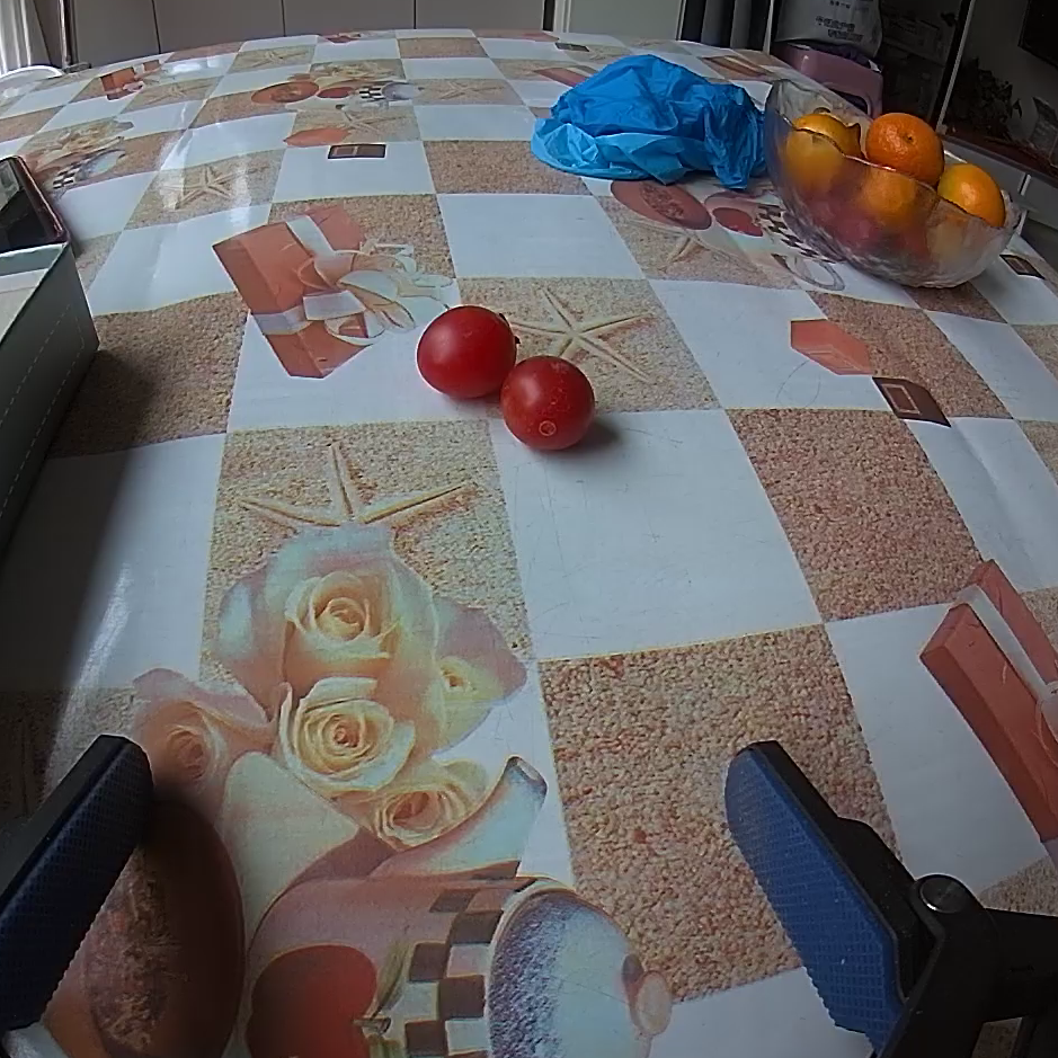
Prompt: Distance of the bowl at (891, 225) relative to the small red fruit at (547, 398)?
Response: 7.2 inches

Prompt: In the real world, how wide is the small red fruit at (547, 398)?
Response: 0.8 inches

